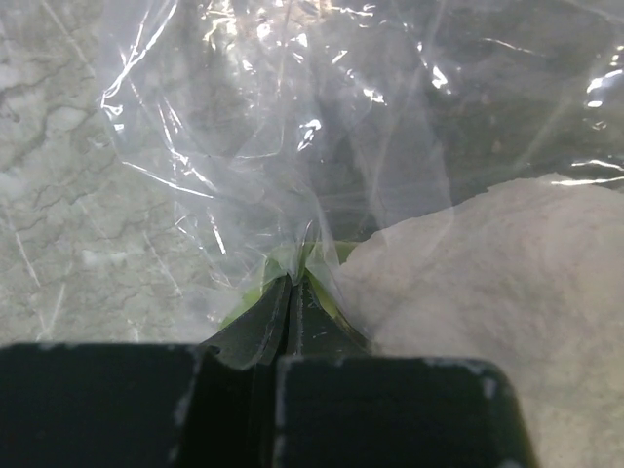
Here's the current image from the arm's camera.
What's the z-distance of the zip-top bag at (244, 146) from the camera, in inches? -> 5.3 inches
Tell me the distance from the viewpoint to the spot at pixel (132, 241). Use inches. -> 6.5 inches
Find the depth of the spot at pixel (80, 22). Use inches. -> 4.8 inches
